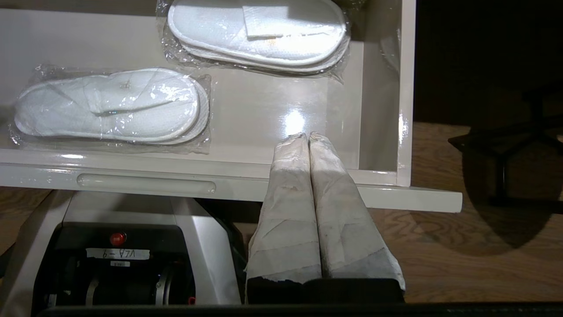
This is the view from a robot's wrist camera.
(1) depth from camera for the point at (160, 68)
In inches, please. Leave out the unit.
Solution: 17.5
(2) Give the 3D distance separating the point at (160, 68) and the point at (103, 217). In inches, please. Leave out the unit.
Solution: 13.2
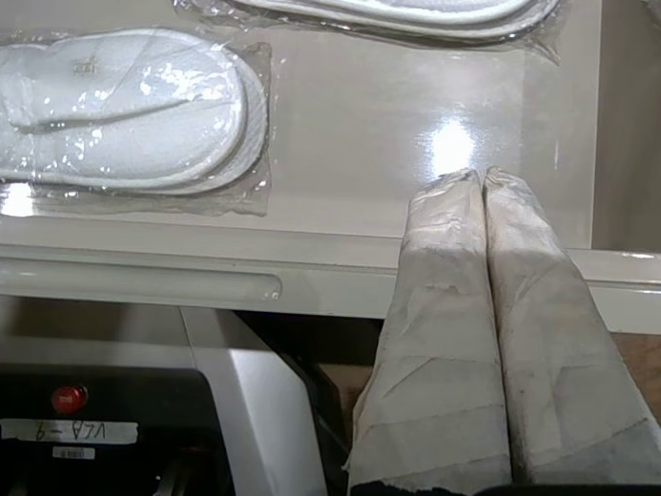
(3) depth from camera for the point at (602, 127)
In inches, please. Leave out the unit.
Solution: 16.0
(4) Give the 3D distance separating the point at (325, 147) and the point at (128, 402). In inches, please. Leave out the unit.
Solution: 12.8
